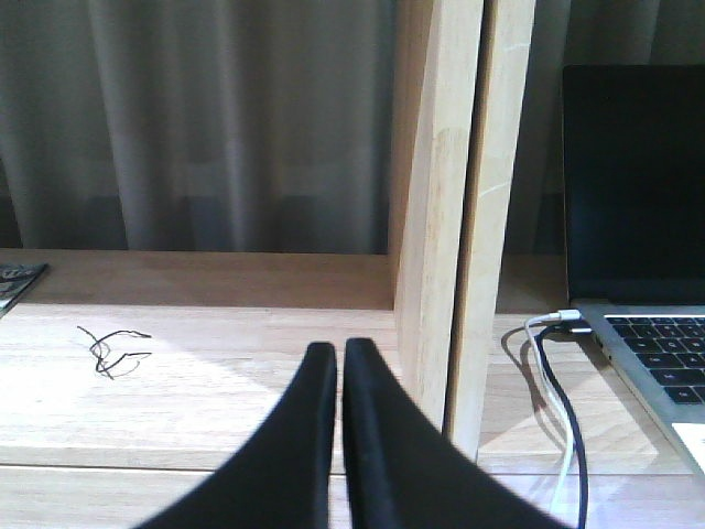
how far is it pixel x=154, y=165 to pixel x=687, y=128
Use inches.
~21.8in
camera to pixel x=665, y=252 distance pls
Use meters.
~0.492m
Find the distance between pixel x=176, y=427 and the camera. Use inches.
~13.9in
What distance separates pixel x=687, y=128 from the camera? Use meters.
~0.496m
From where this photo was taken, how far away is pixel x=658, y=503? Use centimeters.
~34.9cm
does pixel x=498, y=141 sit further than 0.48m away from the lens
nope
